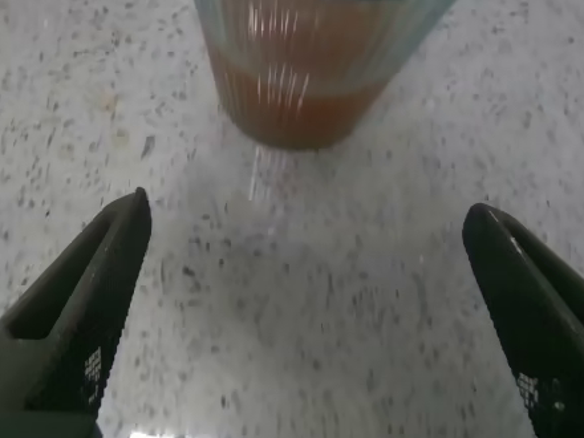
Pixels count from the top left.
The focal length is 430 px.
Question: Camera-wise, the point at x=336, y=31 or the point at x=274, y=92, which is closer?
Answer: the point at x=336, y=31

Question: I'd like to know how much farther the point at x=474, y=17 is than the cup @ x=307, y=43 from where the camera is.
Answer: about 4.2 inches

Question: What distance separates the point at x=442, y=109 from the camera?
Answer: about 8.2 inches

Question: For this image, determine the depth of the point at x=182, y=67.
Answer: about 7.8 inches

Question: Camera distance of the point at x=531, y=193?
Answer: about 8.0 inches

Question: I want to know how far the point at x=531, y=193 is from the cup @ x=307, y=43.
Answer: about 5.6 inches

